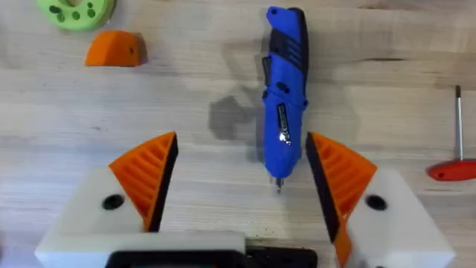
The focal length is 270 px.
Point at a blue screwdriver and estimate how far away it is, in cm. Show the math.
Pixel: (286, 60)
Endpoints: (263, 99), (306, 99)
Size in the image = 306 − 263 = 43 px
Actual size ≈ 5.1 cm
Distance from the camera = focal length × actual size / size in the image = 270 × 5.1 / 43 = 32.0 cm
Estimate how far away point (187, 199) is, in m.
0.396
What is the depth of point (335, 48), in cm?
33.9
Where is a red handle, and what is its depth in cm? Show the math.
Pixel: (457, 170)
Endpoints: (451, 161), (451, 180)
Size in the image = 180 − 161 = 19 px
Actual size ≈ 2.6 cm
Distance from the camera = focal length × actual size / size in the image = 270 × 2.6 / 19 = 36.9 cm
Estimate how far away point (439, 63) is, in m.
0.339
